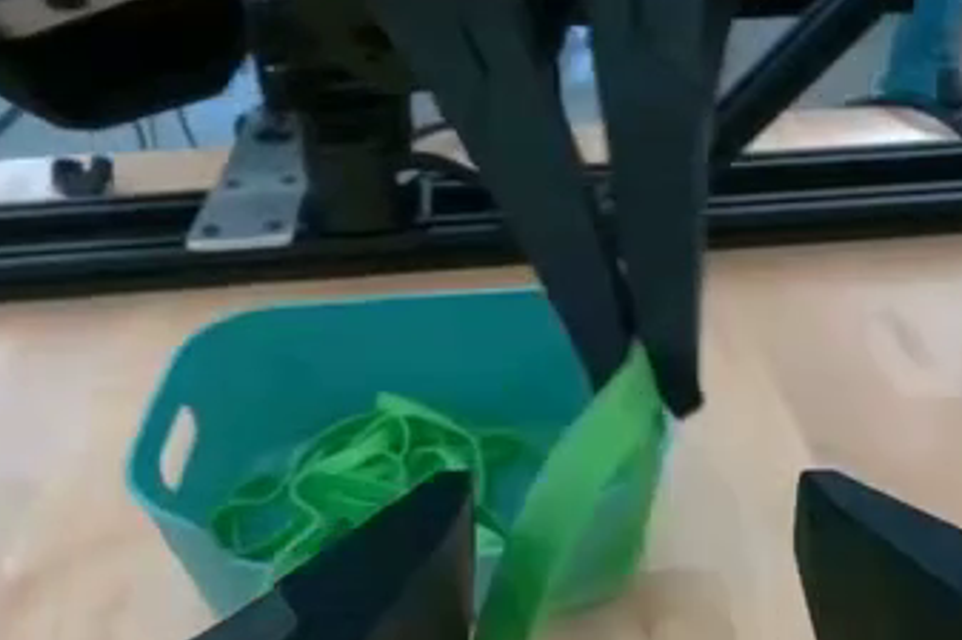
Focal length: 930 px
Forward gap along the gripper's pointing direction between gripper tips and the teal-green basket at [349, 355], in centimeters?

21.5 cm

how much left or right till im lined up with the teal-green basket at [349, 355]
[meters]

Left by 0.085 m

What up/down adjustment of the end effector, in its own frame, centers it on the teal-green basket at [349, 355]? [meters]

Down by 0.054 m

